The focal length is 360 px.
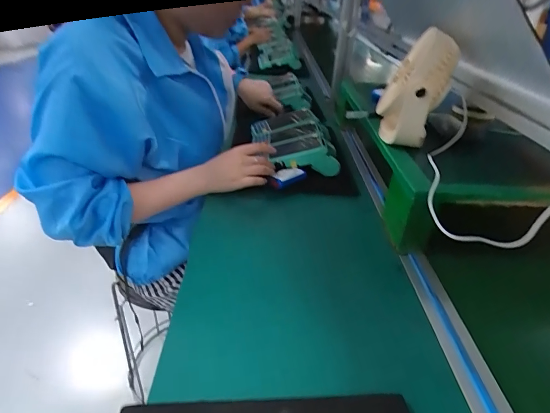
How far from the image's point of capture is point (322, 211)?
0.631 m

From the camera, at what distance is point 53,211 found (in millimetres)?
514

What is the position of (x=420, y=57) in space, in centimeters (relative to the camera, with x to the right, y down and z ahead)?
(18.8, -19.3, 46.2)

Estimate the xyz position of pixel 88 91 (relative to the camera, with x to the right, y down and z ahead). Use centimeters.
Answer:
(-23.7, -14.6, 45.3)

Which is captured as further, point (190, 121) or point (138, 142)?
point (190, 121)

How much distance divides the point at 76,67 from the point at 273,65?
2.675 feet

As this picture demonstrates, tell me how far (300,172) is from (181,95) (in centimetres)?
23.7

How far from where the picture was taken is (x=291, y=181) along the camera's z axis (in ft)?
2.045

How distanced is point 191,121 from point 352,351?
1.589ft

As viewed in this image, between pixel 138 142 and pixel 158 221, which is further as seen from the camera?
pixel 158 221

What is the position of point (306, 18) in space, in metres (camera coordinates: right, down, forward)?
(0.131, -0.793, 1.503)

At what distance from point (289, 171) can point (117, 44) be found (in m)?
0.323

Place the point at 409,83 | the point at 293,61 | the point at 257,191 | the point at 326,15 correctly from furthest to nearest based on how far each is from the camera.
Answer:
the point at 326,15
the point at 293,61
the point at 257,191
the point at 409,83

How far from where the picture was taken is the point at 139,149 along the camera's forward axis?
0.534 meters

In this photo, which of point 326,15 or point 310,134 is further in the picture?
point 326,15

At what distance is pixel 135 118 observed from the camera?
51.1cm

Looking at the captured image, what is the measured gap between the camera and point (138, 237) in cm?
65.2

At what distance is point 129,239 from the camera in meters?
0.658

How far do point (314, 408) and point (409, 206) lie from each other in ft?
0.899

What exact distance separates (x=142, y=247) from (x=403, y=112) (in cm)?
50.1

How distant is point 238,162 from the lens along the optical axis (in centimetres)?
57.3

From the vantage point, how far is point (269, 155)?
62.2cm

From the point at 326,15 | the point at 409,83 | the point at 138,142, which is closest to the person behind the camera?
the point at 409,83
